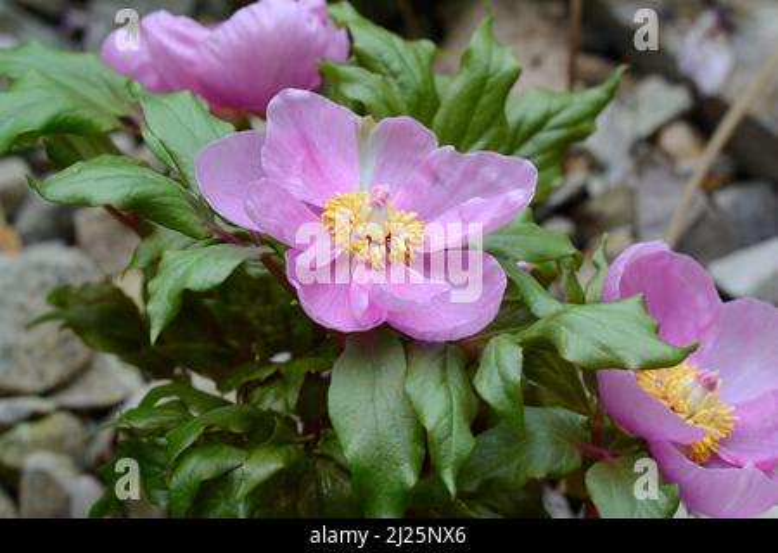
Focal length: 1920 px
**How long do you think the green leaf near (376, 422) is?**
The longest side of the green leaf near (376, 422) is approximately 4.7 cm.

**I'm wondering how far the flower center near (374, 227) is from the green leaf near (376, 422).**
Going straight from the green leaf near (376, 422) to the flower center near (374, 227) covers 5.3 cm.

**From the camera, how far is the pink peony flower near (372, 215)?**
The camera sees the pink peony flower near (372, 215) at a depth of 51.7 cm.

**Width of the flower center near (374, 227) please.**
The real-world width of the flower center near (374, 227) is close to 2.7 cm.

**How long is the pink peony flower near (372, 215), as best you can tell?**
The actual length of the pink peony flower near (372, 215) is close to 8.6 cm.

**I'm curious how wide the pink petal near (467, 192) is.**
The breadth of the pink petal near (467, 192) is about 2.5 cm.

